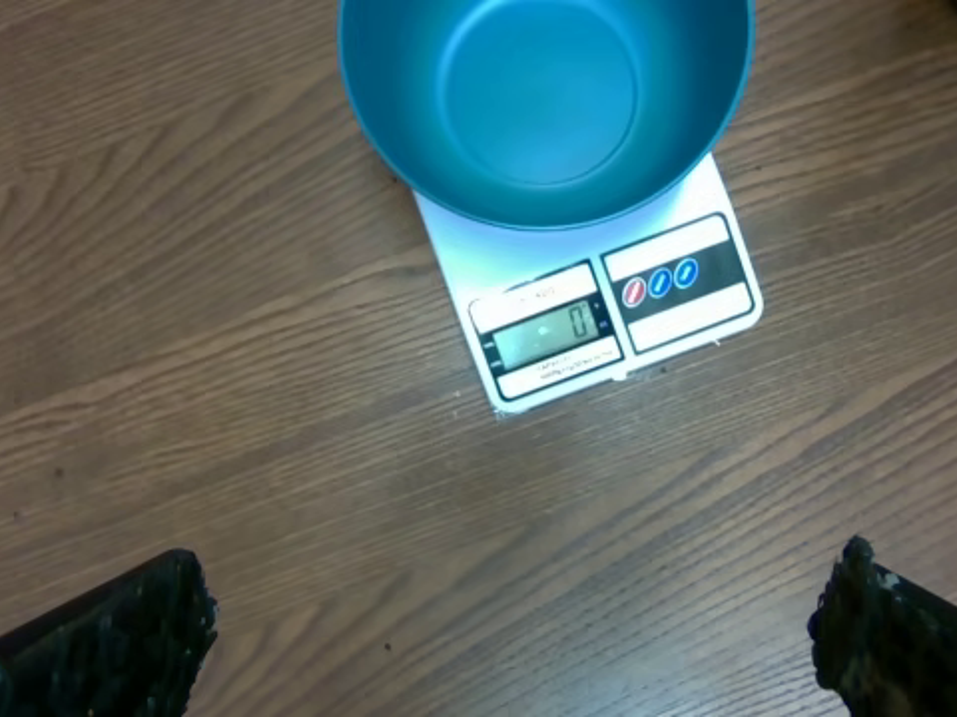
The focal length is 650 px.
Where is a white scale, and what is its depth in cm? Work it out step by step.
Location: (589, 301)
Opposite edges: (456, 308), (735, 217)
Apparent size = √((735 - 456)² + (308 - 217)²) = 293 px
True size ≈ 15.2 cm
Depth = focal length · true size / apparent size = 650 · 15.2 / 293 = 33.7 cm
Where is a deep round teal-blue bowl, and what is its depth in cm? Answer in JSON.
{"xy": [545, 108], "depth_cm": 32.9}
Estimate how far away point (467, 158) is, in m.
0.326
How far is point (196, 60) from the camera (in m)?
0.366
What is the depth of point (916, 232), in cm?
35.4
